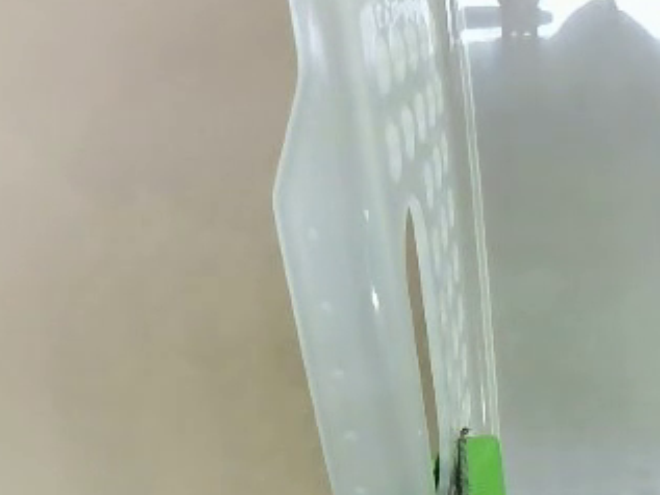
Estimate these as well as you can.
The picture puts the spot at pixel (28, 252) at a depth of 20.0 centimetres.
In camera coordinates, the spot at pixel (225, 28) has a depth of 16.4 centimetres.
The spot at pixel (421, 92) lies at roughly 12.6 centimetres from the camera.
From the lens, the spot at pixel (454, 327) is about 15.0 centimetres away.
The actual distance between the spot at pixel (454, 327) and the spot at pixel (536, 125) is close to 4.7 centimetres.
